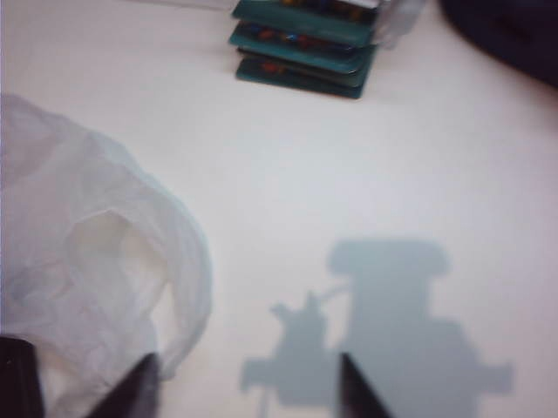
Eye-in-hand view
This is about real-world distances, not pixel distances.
Going straight from the spot at pixel (107, 277) to the spot at pixel (71, 54) covers 0.262 m.
From the viewpoint of this photo, the spot at pixel (151, 226) is 0.363 m away.
Weighing the spot at pixel (71, 54) against the spot at pixel (304, 396) for camera distance, the nearer is the spot at pixel (304, 396).
Along the camera's viewing axis, the spot at pixel (327, 205) is 0.344 m out.
Seen from the camera, the spot at pixel (107, 277) lies at a depth of 0.355 m.
The spot at pixel (89, 49) is farther from the camera than the spot at pixel (347, 245) by 0.110 m.
A straight line from the spot at pixel (347, 245) to the spot at pixel (304, 396) would be 0.122 m long.
The Euclidean distance from the spot at pixel (327, 205) to the spot at pixel (151, 226) measures 0.161 m.
